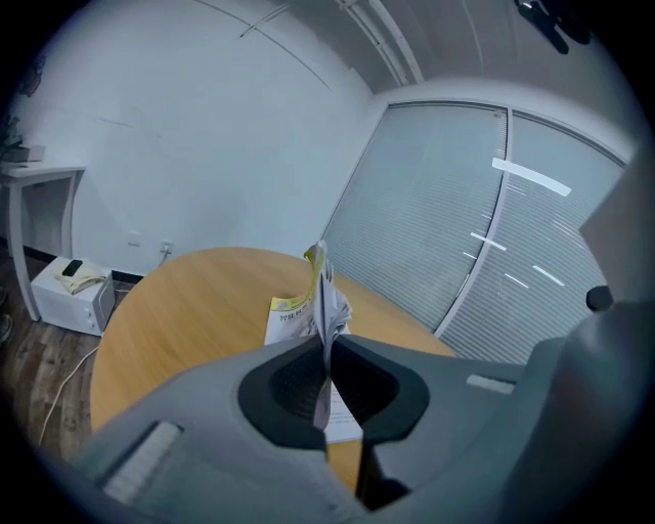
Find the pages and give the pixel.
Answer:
[328, 297]

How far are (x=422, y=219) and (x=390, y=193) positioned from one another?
0.310 meters

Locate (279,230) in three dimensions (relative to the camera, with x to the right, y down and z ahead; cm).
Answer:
(-41.9, -27.2, 136.7)

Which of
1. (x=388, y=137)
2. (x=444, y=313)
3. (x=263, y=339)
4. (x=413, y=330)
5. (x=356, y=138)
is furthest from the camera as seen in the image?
(x=356, y=138)

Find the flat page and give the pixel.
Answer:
[289, 317]

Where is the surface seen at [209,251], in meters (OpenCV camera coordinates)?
(-0.333, -0.026, 0.381)

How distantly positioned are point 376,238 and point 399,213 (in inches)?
9.22

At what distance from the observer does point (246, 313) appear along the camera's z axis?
9.69 inches

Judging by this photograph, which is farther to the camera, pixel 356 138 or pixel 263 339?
pixel 356 138

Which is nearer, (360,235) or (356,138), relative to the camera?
(360,235)

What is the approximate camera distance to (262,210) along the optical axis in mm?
1196

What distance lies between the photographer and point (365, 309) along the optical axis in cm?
54.7

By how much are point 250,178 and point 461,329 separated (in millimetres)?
1649

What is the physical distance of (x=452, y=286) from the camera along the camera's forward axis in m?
0.676

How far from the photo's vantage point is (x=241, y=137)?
84.8cm

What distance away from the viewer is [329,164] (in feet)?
4.381

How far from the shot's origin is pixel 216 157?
816mm

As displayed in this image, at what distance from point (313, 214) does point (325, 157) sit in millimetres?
563

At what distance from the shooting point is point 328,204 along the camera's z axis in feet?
4.476
